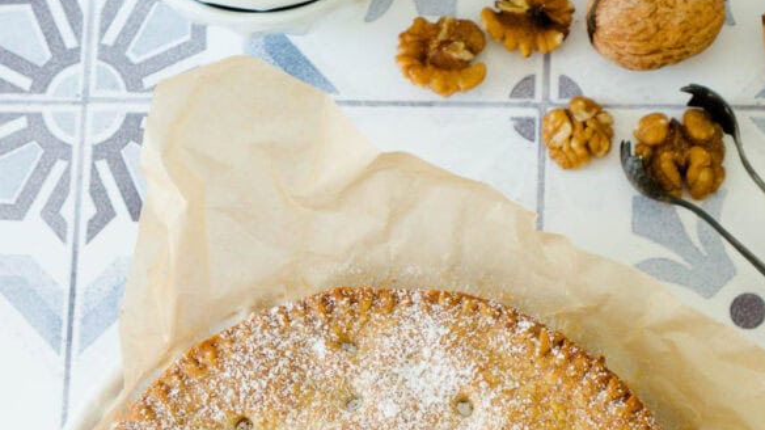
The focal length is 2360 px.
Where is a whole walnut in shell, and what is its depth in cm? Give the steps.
Pixel: (654, 11)
Edges: (587, 22), (726, 0)
Apparent span = √((726 − 587)² + (22 − 0)²) = 141 px
Real span ≈ 4.8 cm
Distance = focal length × real span / apparent span = 2360 × 4.8 / 141 = 80.3 cm
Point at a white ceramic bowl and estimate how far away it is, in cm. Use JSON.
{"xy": [298, 11], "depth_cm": 78.5}
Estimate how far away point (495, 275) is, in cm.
76.2
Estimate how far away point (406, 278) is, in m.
0.764
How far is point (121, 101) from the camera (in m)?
0.837
